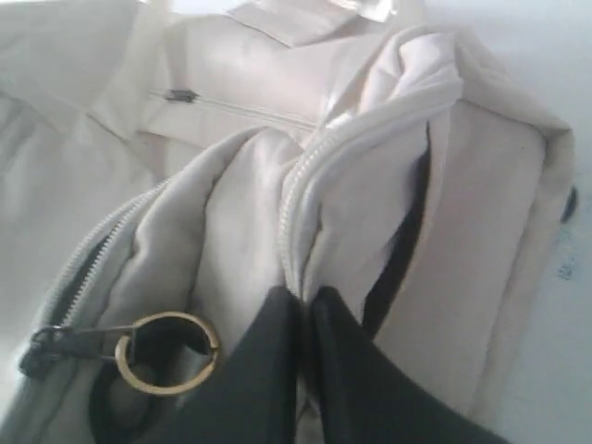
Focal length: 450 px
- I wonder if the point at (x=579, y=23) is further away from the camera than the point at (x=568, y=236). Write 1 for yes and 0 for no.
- 1
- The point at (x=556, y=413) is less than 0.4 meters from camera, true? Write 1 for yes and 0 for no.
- 1
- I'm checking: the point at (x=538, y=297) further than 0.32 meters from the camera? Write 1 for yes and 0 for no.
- 0
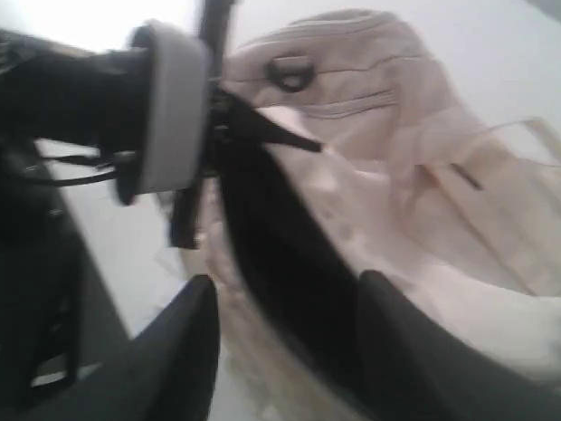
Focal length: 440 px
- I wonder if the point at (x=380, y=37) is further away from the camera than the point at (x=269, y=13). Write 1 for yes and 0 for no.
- 0
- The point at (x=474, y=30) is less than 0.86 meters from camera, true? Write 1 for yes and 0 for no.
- 1
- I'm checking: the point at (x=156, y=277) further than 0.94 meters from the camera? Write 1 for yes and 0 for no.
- 0
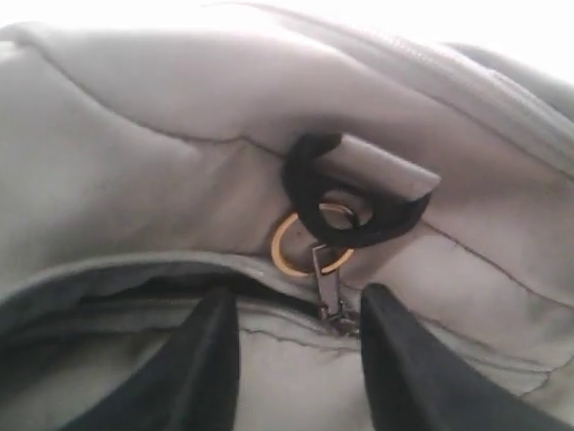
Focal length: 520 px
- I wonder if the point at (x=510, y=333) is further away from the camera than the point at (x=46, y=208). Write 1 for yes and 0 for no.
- 1
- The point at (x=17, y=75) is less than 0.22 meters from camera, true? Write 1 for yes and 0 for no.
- 1
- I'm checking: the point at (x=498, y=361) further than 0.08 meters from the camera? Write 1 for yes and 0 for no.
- 1
